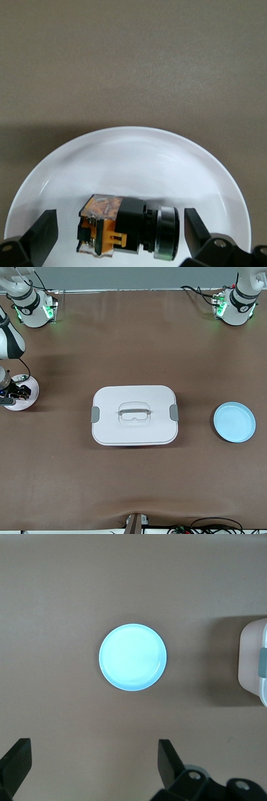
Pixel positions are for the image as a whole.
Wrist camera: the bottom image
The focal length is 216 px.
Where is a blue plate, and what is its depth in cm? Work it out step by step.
Location: (133, 657)
Edges: (108, 681), (157, 633)
Size in the image = sqrt((157 - 108)^2 + (681 - 633)^2) = 69 px
True size ≈ 18.8 cm
Depth = focal length * true size / size in the image = 216 * 18.8 / 69 = 58.9 cm
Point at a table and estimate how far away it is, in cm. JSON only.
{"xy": [94, 751], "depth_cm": 65.7}
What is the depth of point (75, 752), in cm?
65.9
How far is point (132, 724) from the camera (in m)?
0.64
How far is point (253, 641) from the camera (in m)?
0.52
